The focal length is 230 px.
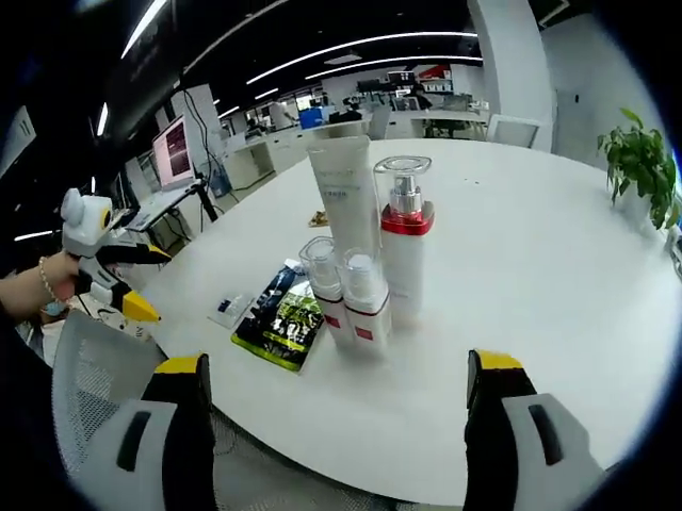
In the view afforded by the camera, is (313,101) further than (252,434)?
Yes

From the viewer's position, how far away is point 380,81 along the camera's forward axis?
4.08 meters

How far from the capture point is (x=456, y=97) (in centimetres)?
280.0

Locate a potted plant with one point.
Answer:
(643, 159)

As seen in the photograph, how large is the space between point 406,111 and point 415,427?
334.5 cm

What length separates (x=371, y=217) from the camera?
17.5 centimetres

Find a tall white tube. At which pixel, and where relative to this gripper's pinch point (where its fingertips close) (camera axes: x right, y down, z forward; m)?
(343,197), offset (-0.006, -0.102, 0.048)

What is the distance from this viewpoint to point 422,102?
268.2cm

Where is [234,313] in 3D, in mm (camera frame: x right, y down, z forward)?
(-150, 84, 300)

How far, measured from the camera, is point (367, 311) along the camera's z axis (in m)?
0.16

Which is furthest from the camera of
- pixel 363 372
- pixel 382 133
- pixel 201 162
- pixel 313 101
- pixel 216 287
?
pixel 313 101

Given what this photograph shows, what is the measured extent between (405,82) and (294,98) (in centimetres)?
274.5

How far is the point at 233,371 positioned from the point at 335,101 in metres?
6.16

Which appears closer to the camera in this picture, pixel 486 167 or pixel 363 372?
pixel 363 372

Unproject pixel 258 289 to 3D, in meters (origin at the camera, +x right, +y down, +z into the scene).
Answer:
(-0.122, 0.050, 0.333)

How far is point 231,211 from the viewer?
25.88 inches

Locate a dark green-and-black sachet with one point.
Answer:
(279, 315)

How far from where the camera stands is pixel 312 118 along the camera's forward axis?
249.8 centimetres

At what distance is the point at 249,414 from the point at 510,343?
28.2cm

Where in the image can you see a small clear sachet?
[231,309]

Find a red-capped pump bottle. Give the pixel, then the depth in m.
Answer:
(404, 251), 0.167 m

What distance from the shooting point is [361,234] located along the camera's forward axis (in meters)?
0.19
